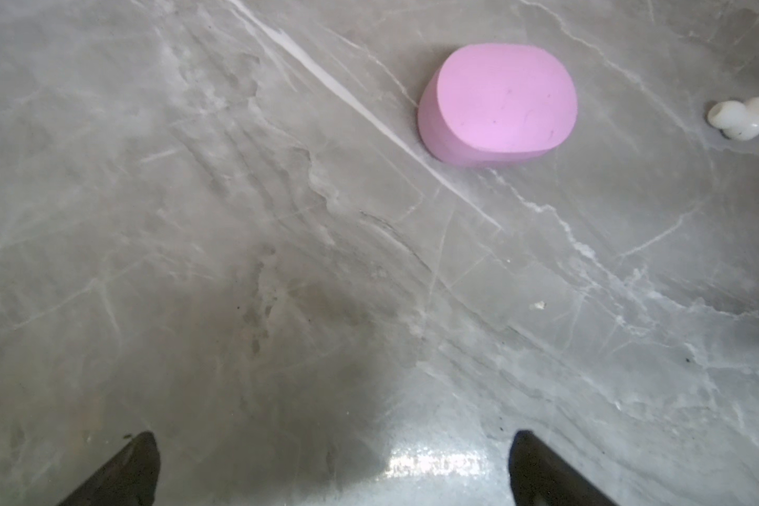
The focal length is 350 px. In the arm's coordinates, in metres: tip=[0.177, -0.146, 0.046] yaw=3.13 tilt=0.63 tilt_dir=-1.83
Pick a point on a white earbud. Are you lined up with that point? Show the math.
White earbud: pixel (742, 117)
Where the gripper would land if it went straight down: (309, 413)
Error right in the picture ≈ 0.209 m
Error up in the picture ≈ 0.121 m
Picture right, in the arm's axes = (cos(yaw), sin(yaw)) = (cos(3.13), sin(3.13)) = (-1.000, 0.012)
Picture up, in the arm's axes = (-sin(yaw), cos(yaw)) = (-0.012, -1.000)
Move = error right × picture right + error up × picture up = 0.209 × (-1.000, 0.012) + 0.121 × (-0.012, -1.000) = (-0.210, -0.118) m
Target = tip + move = (0.177, -0.146) + (-0.210, -0.118) = (-0.033, -0.264) m
Distance to move = √((-0.210)² + (-0.118)²) = 0.241 m
Lined up (within 0.02 m)? 0.241 ≥ 0.02, so no
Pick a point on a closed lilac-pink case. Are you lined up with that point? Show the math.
Closed lilac-pink case: pixel (498, 105)
Where the gripper would land if it went straight down: (309, 413)
Error right in the picture ≈ 0.066 m
Error up in the picture ≈ 0.106 m
Picture right, in the arm's axes = (cos(yaw), sin(yaw)) = (cos(3.13), sin(3.13)) = (-1.000, 0.012)
Picture up, in the arm's axes = (-sin(yaw), cos(yaw)) = (-0.012, -1.000)
Move = error right × picture right + error up × picture up = 0.066 × (-1.000, 0.012) + 0.106 × (-0.012, -1.000) = (-0.067, -0.105) m
Target = tip + move = (0.177, -0.146) + (-0.067, -0.105) = (0.110, -0.251) m
Distance to move = √((-0.067)² + (-0.105)²) = 0.125 m
Lined up (within 0.02 m)? 0.125 ≥ 0.02, so no
